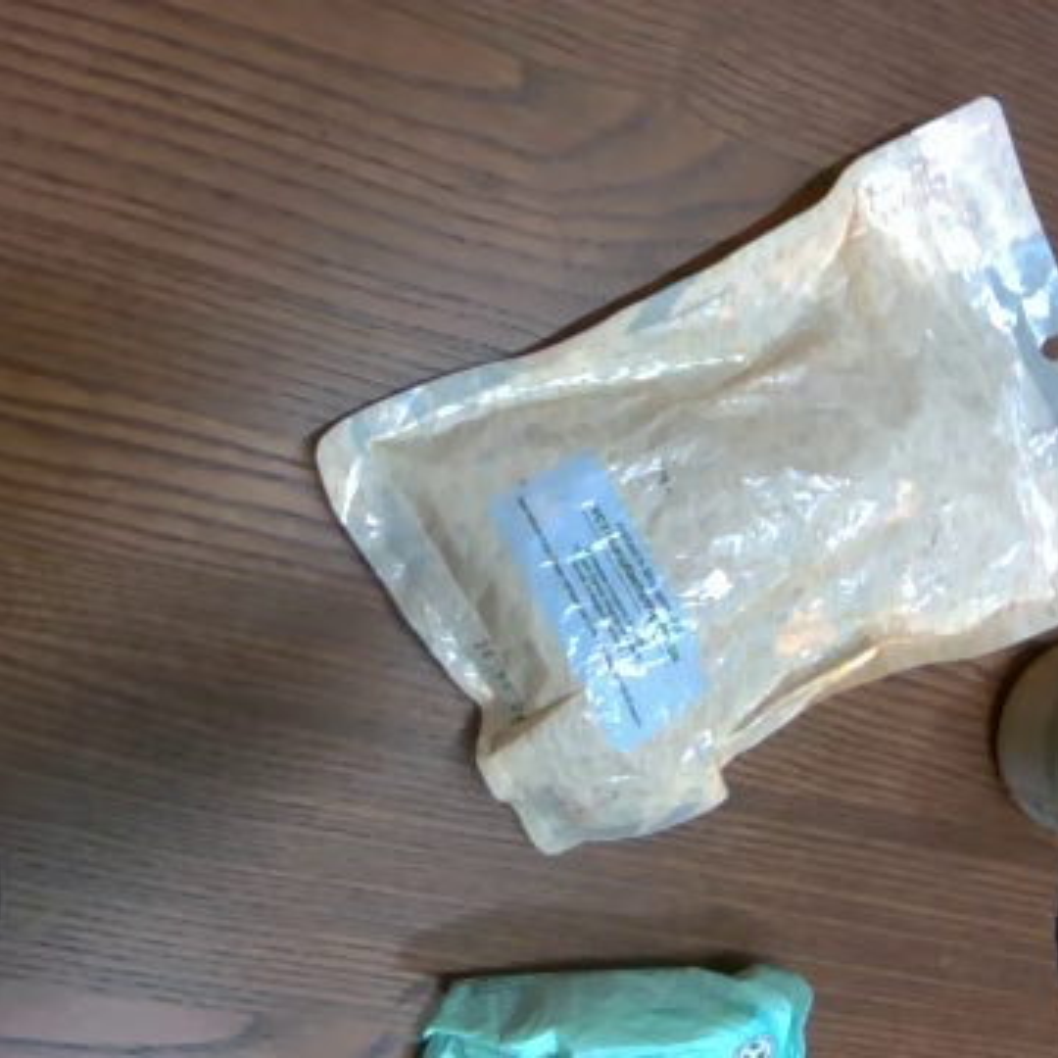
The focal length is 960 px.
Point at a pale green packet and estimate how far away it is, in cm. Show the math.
Location: (612, 1012)
Endpoints: (439, 1012), (806, 1012)
Size in pixels = 806 - 439 = 367 px
Actual size ≈ 11.1 cm
Distance from the camera = focal length * actual size / size in pixels = 960 * 11.1 / 367 = 29.0 cm
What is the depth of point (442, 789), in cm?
28.1
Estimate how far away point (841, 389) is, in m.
0.274
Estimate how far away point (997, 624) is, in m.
0.292
